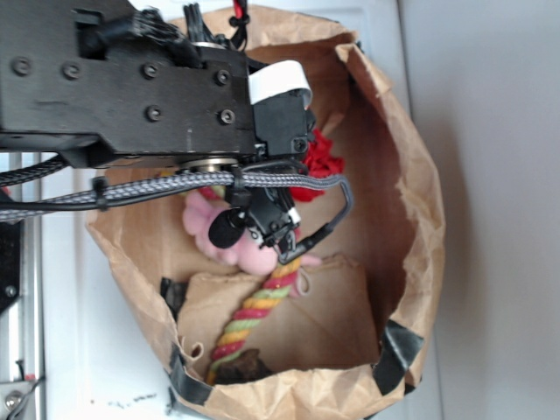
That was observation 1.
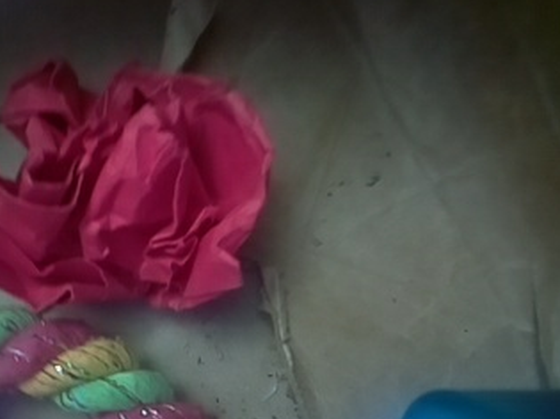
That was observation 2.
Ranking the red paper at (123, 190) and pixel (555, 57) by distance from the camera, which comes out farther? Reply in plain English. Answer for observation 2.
From the camera's viewpoint, the farther of the red paper at (123, 190) and pixel (555, 57) is pixel (555, 57).
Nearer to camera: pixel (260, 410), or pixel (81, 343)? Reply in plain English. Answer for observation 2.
Of pixel (260, 410) and pixel (81, 343), the camera is closer to pixel (81, 343).
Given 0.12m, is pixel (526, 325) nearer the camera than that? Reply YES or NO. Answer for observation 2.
NO
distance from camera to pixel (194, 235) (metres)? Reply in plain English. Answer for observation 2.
Pixel (194, 235) has a depth from the camera of 0.108m.
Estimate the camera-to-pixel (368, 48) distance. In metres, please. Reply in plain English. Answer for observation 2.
Pixel (368, 48) sits 0.158m from the camera.
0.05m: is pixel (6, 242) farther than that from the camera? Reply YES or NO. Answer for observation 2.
YES
